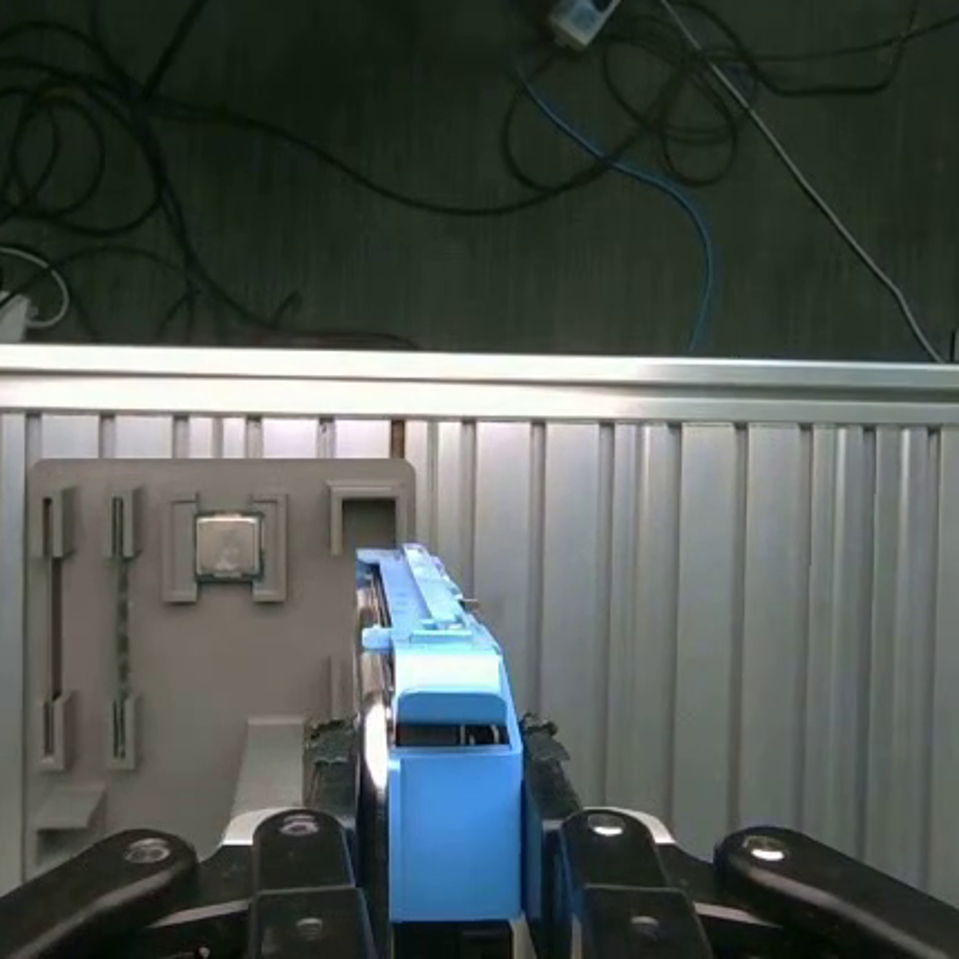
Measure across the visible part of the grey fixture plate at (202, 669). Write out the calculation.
Physical size ≈ 20.4 cm
Edges: (216, 833), (221, 459)
Size in the image = √((221 − 216)² + (833 − 459)²) = 374 px
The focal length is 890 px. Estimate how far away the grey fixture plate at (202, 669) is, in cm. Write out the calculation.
Distance from the camera = focal length × physical size / size in the image = 890 × 20.4 / 374 = 48.5 cm
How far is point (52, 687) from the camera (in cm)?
45.9
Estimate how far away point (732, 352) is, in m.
1.356
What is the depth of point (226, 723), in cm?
47.9
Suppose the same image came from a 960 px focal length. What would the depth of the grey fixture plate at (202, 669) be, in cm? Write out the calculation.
Distance from the camera = focal length × physical size / size in the image = 960 × 20.4 / 374 = 52.4 cm
